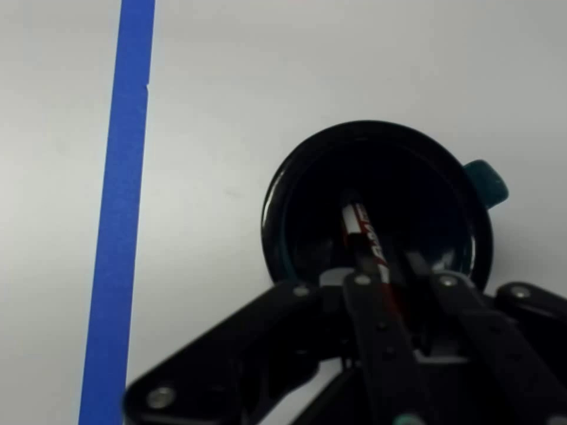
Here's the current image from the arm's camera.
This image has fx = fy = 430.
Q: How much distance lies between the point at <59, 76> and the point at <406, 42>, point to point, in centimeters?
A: 24.6 cm
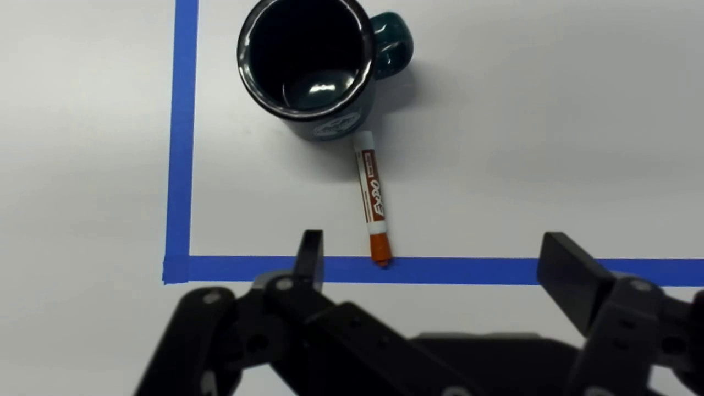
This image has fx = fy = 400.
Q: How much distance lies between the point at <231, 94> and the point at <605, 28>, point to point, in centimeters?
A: 35.1 cm
